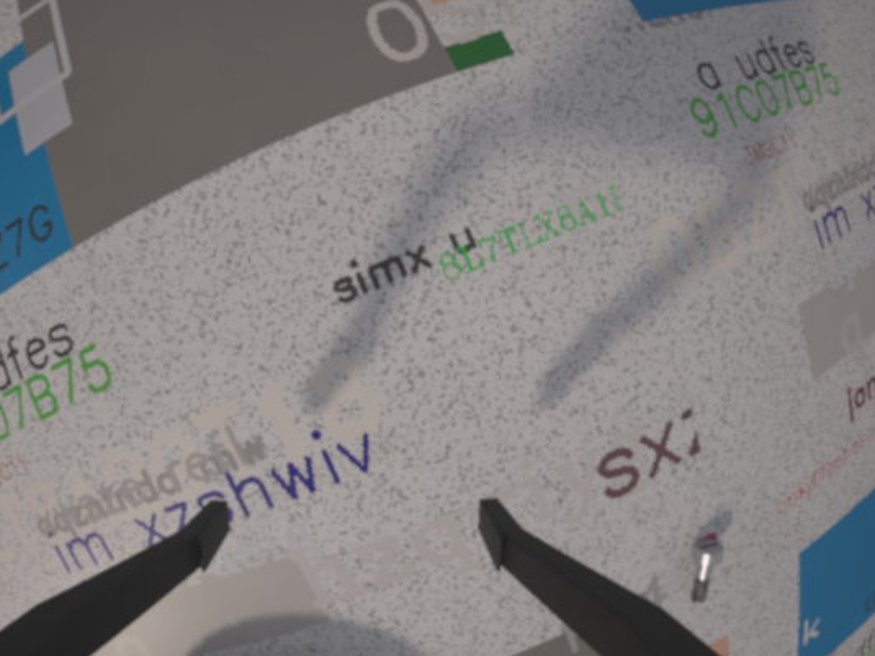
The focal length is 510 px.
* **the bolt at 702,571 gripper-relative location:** 14.8 centimetres to the right, 4.8 centimetres down and 2.2 centimetres forward
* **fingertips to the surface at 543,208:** 6.8 centimetres to the right, 9.8 centimetres up and 3.5 centimetres forward
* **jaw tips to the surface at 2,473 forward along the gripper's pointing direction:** 3.5 centimetres
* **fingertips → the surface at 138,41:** 19.9 centimetres
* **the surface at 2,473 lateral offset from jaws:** 16.0 centimetres to the left
